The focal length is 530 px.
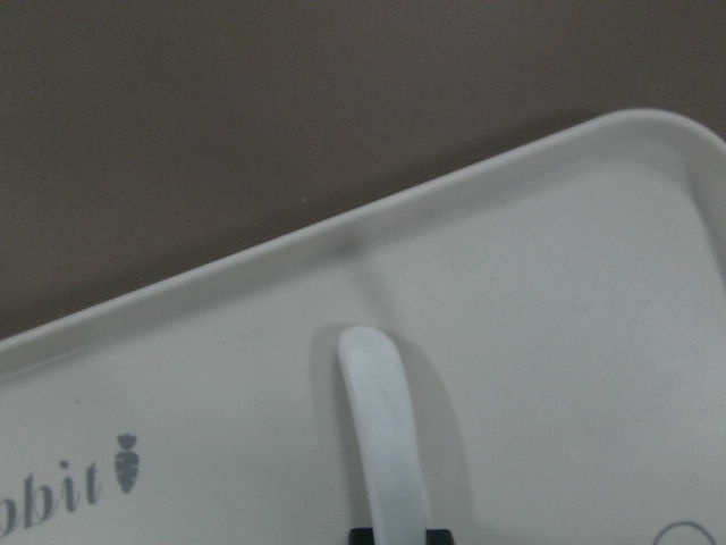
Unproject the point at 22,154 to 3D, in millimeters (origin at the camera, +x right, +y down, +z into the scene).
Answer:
(-99, -35, 152)

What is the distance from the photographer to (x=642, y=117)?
14.7cm

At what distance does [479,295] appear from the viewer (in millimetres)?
156

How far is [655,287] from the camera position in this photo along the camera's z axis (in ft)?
0.519

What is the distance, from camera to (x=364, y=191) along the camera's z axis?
15.6cm

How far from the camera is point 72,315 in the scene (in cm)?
14.3

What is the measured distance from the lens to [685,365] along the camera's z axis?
6.25 inches

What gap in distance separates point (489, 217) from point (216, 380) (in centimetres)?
9.3

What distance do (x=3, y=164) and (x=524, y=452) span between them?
0.174m

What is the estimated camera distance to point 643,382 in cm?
15.8

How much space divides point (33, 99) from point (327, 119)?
0.279 ft

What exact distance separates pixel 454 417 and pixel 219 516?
7.5cm

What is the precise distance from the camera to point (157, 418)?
0.503 feet

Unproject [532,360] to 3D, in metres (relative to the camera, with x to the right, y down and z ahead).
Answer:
(0.050, 0.025, 0.157)

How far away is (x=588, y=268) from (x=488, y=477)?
6.9 cm

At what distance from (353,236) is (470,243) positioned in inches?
1.37

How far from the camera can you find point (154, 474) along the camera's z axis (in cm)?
15.4

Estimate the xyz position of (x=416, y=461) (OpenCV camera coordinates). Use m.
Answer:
(0.015, 0.053, 0.151)
